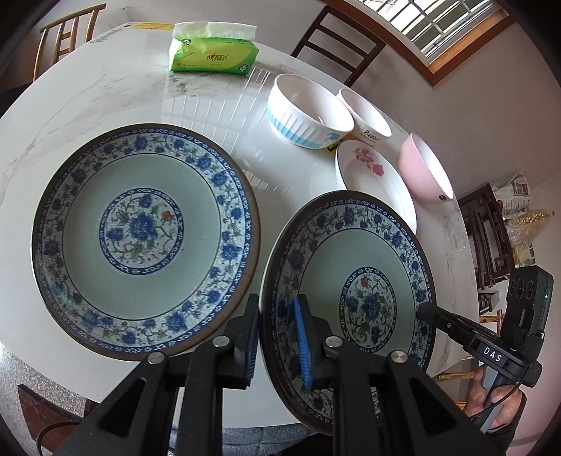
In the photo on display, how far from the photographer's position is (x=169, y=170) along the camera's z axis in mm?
169

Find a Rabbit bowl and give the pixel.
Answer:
(364, 118)

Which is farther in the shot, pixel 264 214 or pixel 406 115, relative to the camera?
pixel 406 115

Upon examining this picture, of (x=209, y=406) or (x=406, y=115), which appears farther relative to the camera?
(x=406, y=115)

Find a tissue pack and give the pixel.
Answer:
(214,51)

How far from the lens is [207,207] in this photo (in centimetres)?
17.5

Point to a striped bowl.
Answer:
(308, 116)

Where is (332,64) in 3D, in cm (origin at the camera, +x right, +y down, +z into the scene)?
(29.3, -92.6, 80.4)

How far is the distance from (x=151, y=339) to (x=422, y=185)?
0.421 metres

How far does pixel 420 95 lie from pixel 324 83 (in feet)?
3.333

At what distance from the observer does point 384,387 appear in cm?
6.0

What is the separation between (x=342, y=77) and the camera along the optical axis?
86.6 centimetres

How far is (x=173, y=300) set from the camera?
0.139 meters

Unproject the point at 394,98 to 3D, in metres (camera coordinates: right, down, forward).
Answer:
(0.708, -0.865, 0.934)

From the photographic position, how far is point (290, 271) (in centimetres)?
13.3

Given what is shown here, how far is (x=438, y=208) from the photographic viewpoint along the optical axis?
45.6cm

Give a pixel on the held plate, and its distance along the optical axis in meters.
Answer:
[354,277], 0.166 meters

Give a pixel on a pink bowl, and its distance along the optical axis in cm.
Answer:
(424, 172), 28.6 cm

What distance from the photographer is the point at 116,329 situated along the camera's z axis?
10.7 centimetres

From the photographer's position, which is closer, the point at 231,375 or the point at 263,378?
the point at 231,375

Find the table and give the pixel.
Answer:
(115, 95)

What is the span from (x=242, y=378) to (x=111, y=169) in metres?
0.193

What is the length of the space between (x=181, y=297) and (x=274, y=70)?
44.1cm
